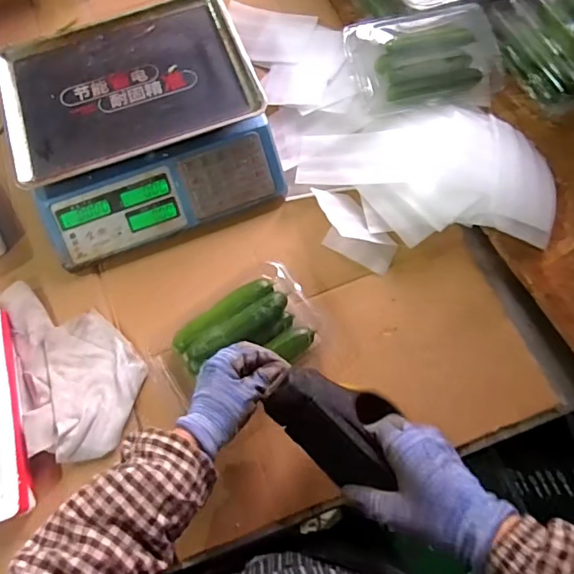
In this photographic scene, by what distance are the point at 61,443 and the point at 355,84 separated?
0.603 metres

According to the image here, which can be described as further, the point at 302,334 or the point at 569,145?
the point at 569,145

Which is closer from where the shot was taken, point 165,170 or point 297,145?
point 165,170

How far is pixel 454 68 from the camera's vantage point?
2.277 feet

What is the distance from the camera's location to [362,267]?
69.3cm

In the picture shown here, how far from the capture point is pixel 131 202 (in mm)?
663

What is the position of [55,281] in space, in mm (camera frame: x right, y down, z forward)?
(-324, -9, 687)

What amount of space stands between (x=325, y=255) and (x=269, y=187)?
0.397 feet

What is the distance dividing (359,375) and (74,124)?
0.491 m

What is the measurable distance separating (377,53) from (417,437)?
0.512 meters

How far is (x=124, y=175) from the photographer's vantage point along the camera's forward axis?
2.120ft

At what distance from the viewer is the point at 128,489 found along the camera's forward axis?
0.441 meters

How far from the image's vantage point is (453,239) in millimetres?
700

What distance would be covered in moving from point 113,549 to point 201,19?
0.653 meters

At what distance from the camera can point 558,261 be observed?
0.680 meters

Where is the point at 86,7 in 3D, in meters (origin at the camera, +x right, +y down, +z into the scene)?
(-0.355, -0.496, 0.828)

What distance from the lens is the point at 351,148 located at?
714 millimetres

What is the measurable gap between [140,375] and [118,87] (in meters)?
0.393

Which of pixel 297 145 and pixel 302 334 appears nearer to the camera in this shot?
pixel 302 334

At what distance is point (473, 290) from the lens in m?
0.689

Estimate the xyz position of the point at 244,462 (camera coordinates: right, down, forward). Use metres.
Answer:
(-0.052, 0.203, 0.622)
